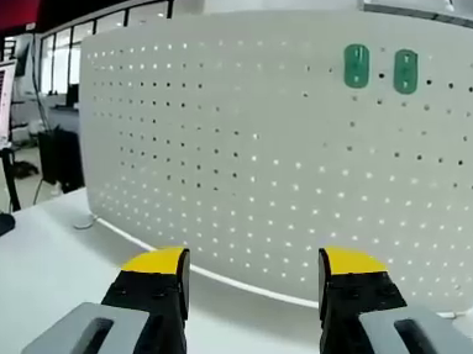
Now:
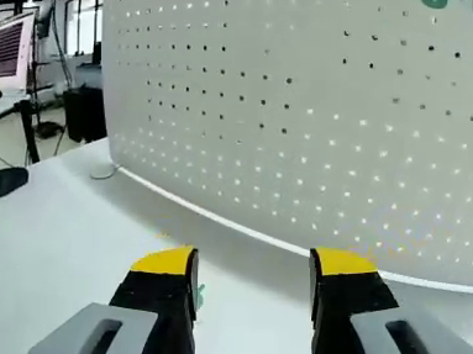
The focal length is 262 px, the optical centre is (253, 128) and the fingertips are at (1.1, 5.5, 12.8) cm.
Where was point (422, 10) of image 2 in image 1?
[346, 90]
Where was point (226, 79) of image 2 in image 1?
[191, 132]
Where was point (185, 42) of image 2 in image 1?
[154, 98]
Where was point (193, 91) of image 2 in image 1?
[163, 142]
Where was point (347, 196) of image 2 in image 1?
[312, 232]
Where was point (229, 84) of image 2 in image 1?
[193, 136]
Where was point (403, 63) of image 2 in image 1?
[329, 136]
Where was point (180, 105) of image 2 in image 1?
[151, 154]
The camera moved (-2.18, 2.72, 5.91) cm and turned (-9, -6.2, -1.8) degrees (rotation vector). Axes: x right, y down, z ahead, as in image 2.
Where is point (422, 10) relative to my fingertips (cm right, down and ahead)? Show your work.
Match in image 1: (346, 90)
Lens distortion: too large to triangulate
Depth ≈ 17.0 cm
Right of the camera ≈ 14.3 cm
Down from the camera ≈ -10.0 cm
From the fingertips = (right, down, depth) − fingertips = (14.3, -10.0, 17.0) − (1.1, 5.5, 12.8) = (13.2, -15.5, 4.2) cm
Would the fingertips close on that exact spot? no
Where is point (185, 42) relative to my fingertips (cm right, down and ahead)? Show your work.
Match in image 1: (154, 98)
Lens distortion: too large to triangulate
Depth ≈ 29.4 cm
Right of the camera ≈ -8.1 cm
Down from the camera ≈ -10.4 cm
From the fingertips = (right, down, depth) − fingertips = (-8.1, -10.4, 29.4) − (1.1, 5.5, 12.8) = (-9.2, -15.9, 16.6) cm
Would the fingertips close on that exact spot? no
